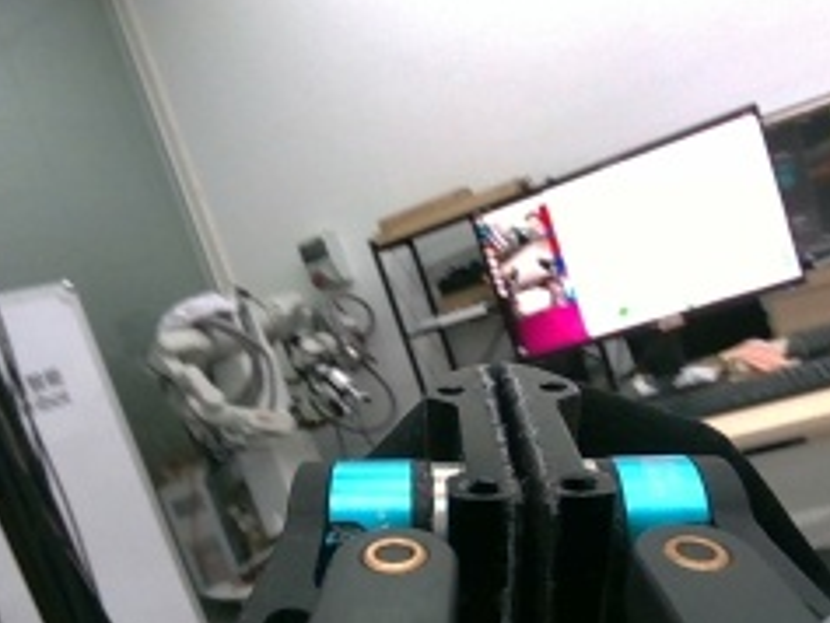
Input: will need to grip the monitor at x=649, y=239, how wide is it
Answer in feet. Tell me briefly.
Output: Looks like 1 foot.
Input: Depth reading at the monitor at x=649, y=239 (feet)? Tell me briefly.
Output: About 5 feet.
